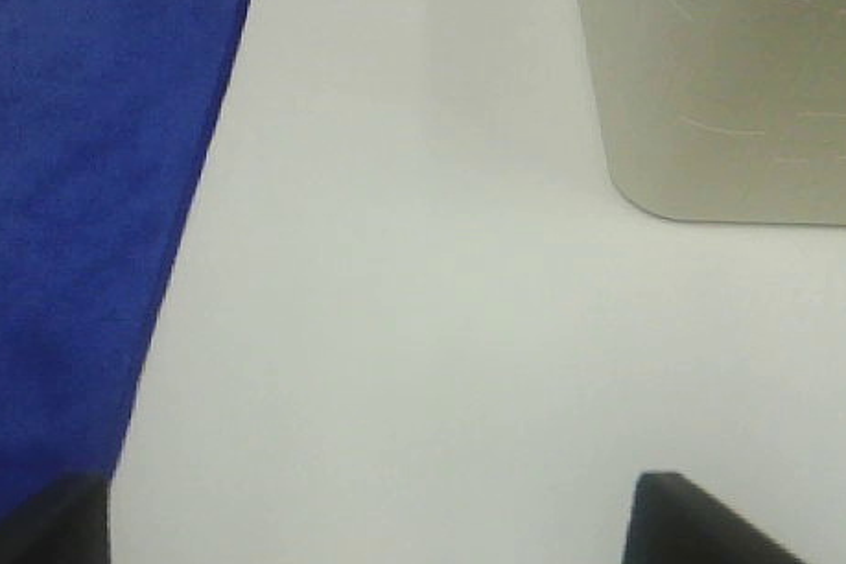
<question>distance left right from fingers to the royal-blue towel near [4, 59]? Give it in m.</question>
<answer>Left 0.171 metres</answer>
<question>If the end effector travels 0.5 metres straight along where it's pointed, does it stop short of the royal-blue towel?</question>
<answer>No</answer>
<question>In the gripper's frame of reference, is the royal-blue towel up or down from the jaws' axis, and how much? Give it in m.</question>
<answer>Up 0.020 metres</answer>
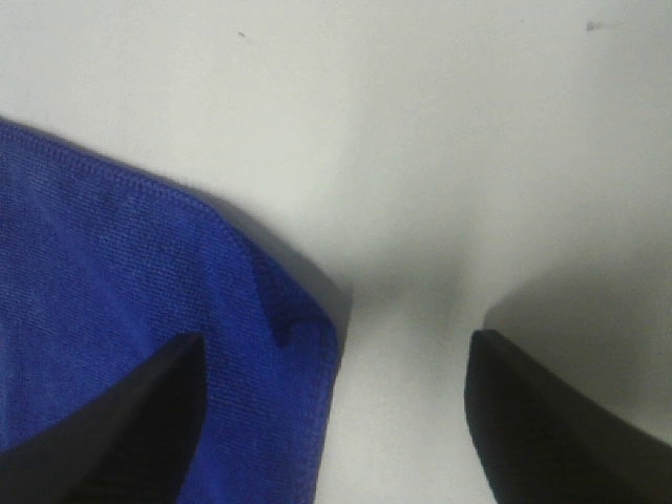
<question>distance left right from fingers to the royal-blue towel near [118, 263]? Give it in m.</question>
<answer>Left 0.065 metres</answer>
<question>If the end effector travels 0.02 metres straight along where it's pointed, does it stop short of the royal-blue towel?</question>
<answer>Yes</answer>
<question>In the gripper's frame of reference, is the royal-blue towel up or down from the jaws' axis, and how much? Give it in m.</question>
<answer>Up 0.008 metres</answer>
